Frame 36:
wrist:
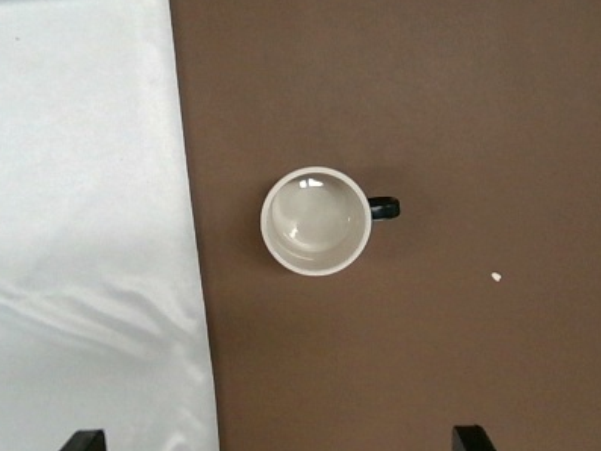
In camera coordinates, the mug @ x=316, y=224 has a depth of 59 cm.
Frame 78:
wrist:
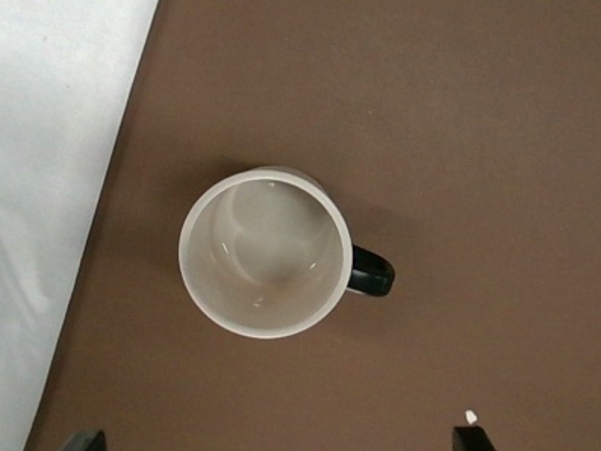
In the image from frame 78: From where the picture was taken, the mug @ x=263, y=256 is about 41 cm away.
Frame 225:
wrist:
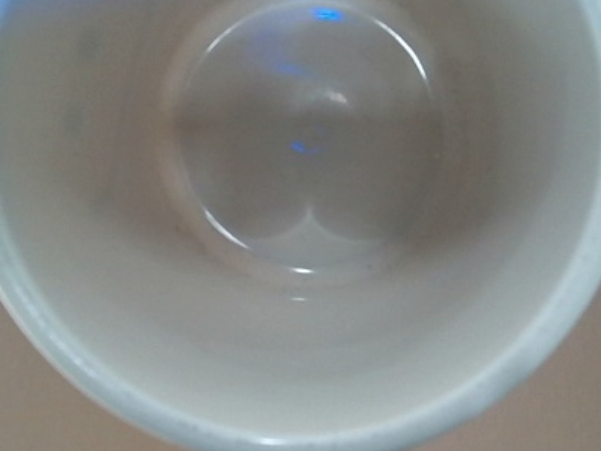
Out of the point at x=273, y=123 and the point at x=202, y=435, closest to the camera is the point at x=202, y=435.
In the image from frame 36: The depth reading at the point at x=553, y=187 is 59 cm.
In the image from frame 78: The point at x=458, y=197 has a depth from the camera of 40 cm.
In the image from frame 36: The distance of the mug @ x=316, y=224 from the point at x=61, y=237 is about 25 cm.
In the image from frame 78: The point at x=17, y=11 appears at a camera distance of 38 cm.
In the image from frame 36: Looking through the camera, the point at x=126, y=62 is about 57 cm away.
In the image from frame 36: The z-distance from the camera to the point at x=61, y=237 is 59 cm.
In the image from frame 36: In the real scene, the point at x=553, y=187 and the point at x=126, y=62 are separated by 44 cm, point to point.
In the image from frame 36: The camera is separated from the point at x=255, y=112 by 58 cm.
